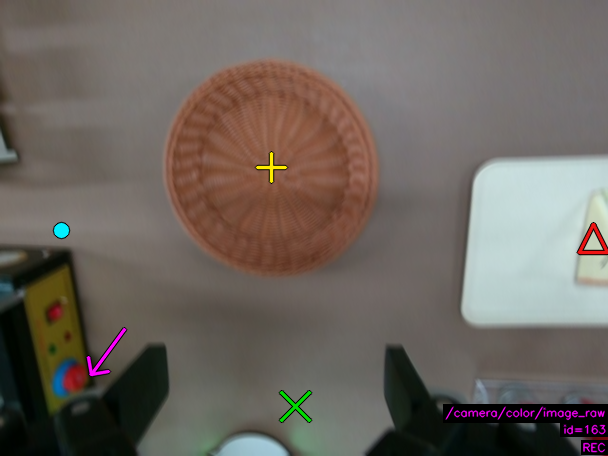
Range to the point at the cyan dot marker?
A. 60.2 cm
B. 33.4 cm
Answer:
A
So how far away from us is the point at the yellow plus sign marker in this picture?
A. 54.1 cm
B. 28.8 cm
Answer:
A
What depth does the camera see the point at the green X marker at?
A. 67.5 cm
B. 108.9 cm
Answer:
A
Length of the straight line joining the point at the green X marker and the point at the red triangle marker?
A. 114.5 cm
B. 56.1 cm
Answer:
B
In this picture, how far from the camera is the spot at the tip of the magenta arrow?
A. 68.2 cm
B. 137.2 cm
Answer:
A
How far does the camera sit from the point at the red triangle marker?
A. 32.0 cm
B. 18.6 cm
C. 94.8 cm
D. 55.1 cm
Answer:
D
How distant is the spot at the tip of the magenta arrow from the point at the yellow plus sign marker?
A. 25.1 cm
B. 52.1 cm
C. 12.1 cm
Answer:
B
